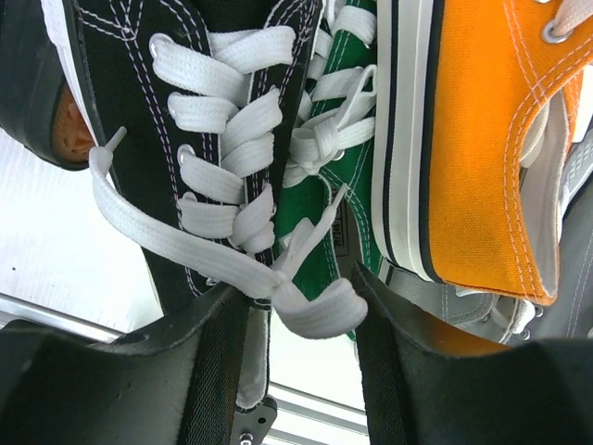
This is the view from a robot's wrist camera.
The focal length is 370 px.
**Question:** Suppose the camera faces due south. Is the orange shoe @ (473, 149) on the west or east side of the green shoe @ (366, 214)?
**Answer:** West

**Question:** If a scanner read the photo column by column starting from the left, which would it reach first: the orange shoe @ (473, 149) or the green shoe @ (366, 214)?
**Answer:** The green shoe

